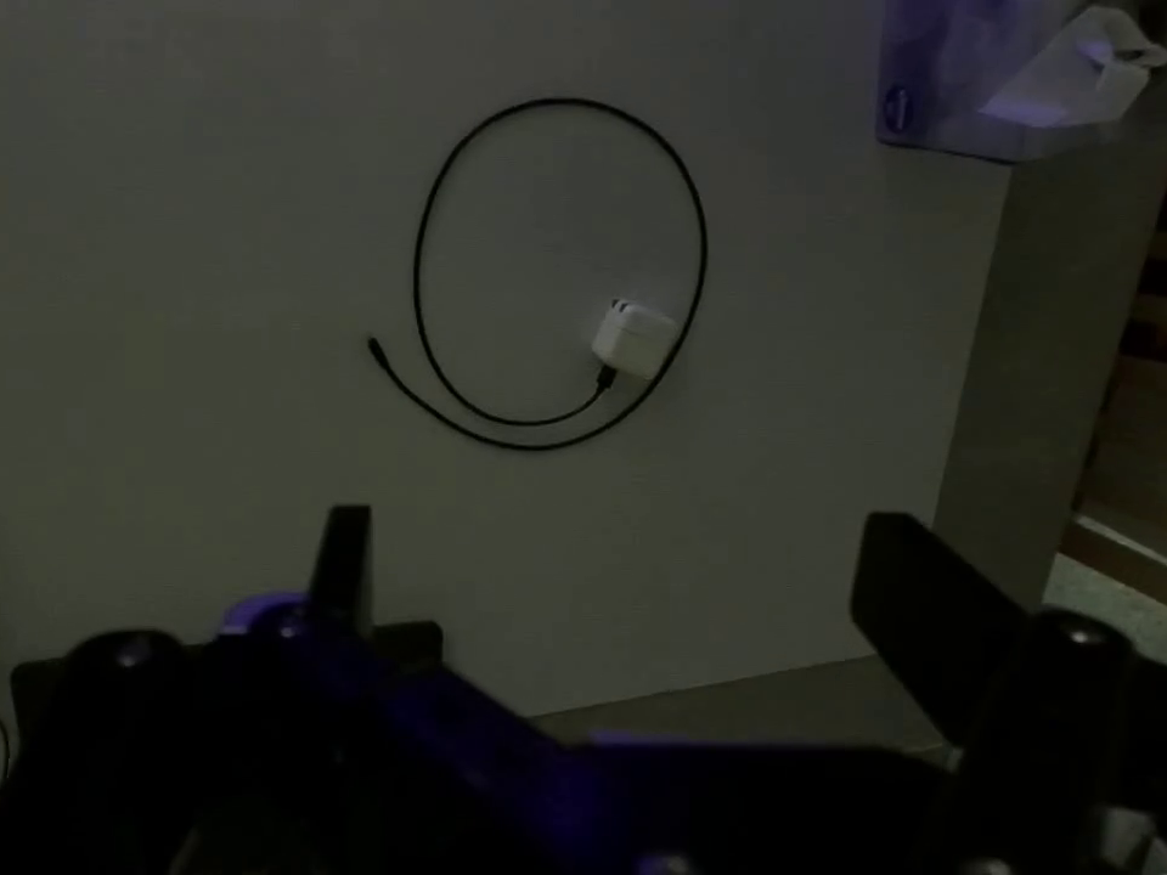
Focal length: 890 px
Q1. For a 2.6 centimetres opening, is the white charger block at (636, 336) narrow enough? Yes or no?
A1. No.

